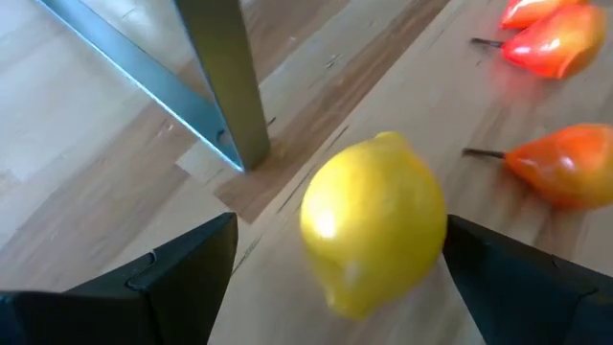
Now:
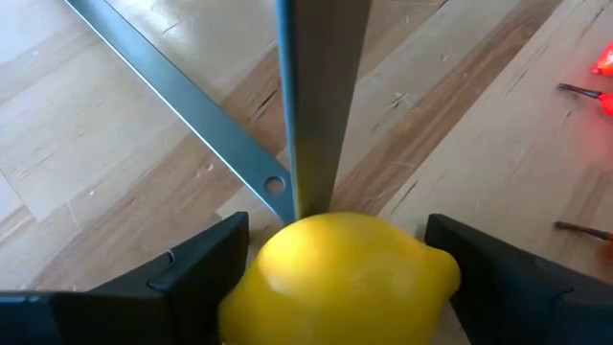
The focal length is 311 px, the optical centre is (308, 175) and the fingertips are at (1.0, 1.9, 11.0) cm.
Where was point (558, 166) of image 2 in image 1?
[468, 104]
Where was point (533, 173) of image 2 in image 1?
[446, 112]
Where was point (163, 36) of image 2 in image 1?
[124, 21]
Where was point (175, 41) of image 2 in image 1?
[136, 24]
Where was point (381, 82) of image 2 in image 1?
[317, 48]
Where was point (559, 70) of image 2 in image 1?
[473, 26]
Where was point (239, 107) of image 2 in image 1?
[194, 75]
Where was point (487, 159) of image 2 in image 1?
[408, 103]
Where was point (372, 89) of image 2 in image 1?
[308, 54]
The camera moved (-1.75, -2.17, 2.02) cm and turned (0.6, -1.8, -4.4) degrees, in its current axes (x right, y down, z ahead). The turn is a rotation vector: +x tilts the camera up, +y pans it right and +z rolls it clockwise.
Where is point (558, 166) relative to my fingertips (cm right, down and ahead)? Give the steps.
Match in image 1: (468, 104)
Lens distortion: small
Corrected for the turn = (468, 104) rotated by (-0.6, 1.8, 4.4) degrees = (485, 119)
Shift in x = 485 - 558 = -73 px
Pixels from centre = 485 - 308 = 177 px
Depth = (focal length × move right - pixels from centre × move ahead) / shift = (311 × (-1.75) - 177 × 2.02) / (-73) = (-544.25 - 357.54) / (-73) = -901.79 / (-73) = 12.4 cm
Right of the camera = (x - centre x) × depth / focal length = (558 - 308) × 12.4 / 311 = 10.0 cm
Down from the camera = (y - centre y) × depth / focal length = (166 - 175) × 12.4 / 311 = -0.4 cm
Offset = (right, down, depth) - fingertips = (10.0, -0.4, 12.4) - (1.0, 1.9, 11.0) = (9.0, -2.3, 1.4) cm
Between the fingers? no
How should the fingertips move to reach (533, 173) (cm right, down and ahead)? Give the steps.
Match in image 1: (446, 112)
Lens distortion: small
Corrected for the turn = (446, 112) rotated by (-0.6, 1.8, 4.4) degrees = (462, 126)
Shift in x = 462 - 533 = -71 px
Pixels from centre = 462 - 308 = 154 px
Depth = (focal length × move right - pixels from centre × move ahead) / shift = (311 × (-1.75) - 154 × 2.02) / (-71) = (-544.25 - 311.08) / (-71) = -855.33 / (-71) = 12.0 cm
Right of the camera = (x - centre x) × depth / focal length = (533 - 308) × 12.0 / 311 = 8.7 cm
Down from the camera = (y - centre y) × depth / focal length = (173 - 175) × 12.0 / 311 = -0.1 cm
Offset = (right, down, depth) - fingertips = (8.7, -0.1, 12.0) - (1.0, 1.9, 11.0) = (7.7, -2.0, 1.0) cm
Between the fingers? no
